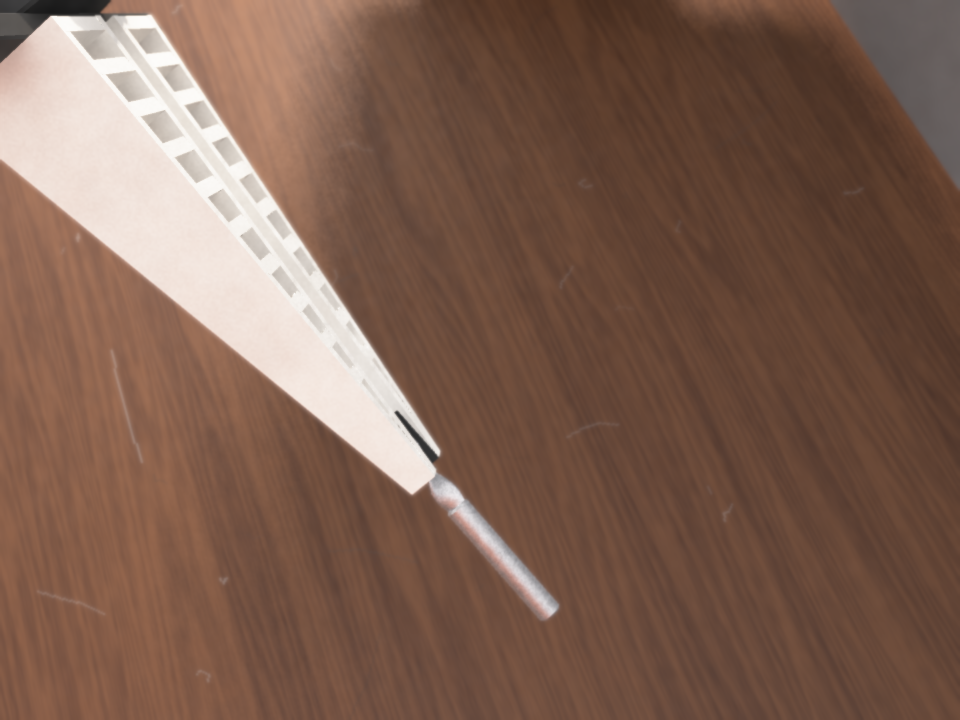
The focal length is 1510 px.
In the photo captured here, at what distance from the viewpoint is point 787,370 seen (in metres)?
0.56

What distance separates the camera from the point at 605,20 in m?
0.66

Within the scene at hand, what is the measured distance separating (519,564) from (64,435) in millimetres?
270

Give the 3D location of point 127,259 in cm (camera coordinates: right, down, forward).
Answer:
(-6.9, -2.0, 29.5)

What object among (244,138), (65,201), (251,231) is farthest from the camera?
(244,138)

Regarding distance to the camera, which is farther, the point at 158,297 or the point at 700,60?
the point at 700,60

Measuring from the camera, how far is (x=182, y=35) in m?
0.66

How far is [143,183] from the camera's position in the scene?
0.29 m

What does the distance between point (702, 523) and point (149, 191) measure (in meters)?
0.29

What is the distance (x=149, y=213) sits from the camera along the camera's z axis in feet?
0.96

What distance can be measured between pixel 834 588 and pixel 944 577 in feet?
0.13

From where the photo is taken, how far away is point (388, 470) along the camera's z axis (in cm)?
31.9

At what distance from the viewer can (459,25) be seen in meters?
0.66

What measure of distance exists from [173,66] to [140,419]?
9.37 inches

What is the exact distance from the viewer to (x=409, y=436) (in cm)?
32.2

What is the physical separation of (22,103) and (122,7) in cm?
40.8

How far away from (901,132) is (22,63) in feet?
1.43

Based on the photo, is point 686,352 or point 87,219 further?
point 686,352

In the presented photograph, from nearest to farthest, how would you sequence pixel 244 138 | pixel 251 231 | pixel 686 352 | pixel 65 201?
pixel 65 201
pixel 251 231
pixel 686 352
pixel 244 138

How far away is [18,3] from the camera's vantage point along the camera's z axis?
0.29 metres

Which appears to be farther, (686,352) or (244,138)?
(244,138)

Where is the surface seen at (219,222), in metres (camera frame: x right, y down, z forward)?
(-0.051, -0.027, 0.294)

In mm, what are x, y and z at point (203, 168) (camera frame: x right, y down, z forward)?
(-57, -39, 310)
